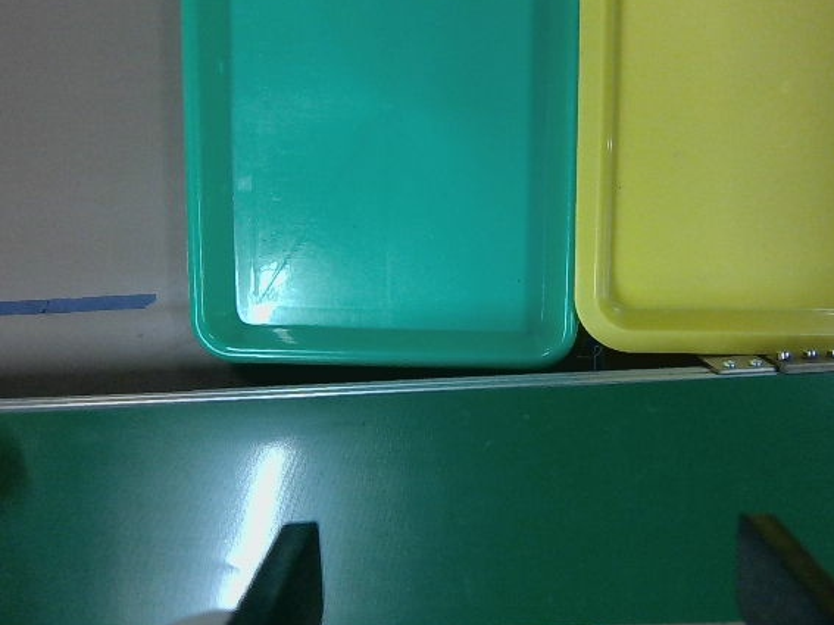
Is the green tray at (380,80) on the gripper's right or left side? Left
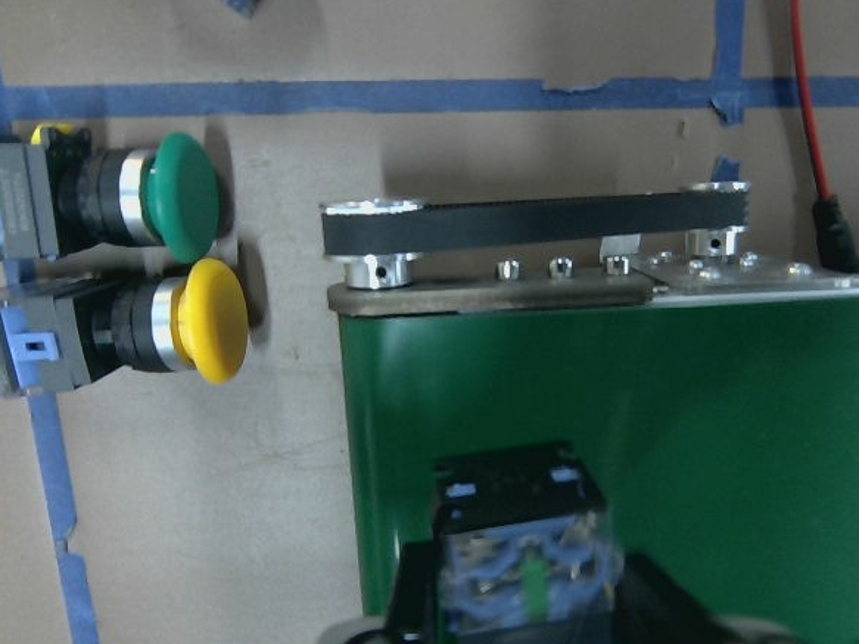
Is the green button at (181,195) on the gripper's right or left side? Left
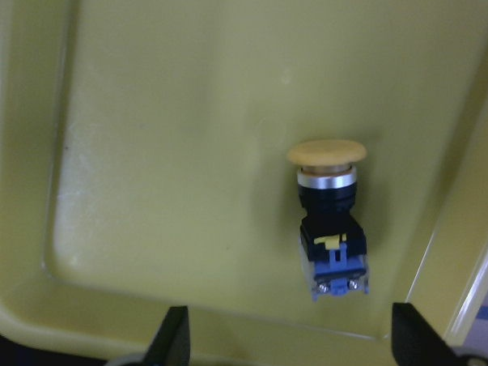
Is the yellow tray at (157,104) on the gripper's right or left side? Left
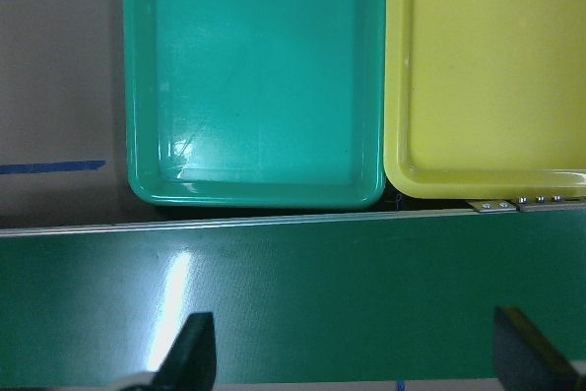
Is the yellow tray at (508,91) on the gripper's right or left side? Right
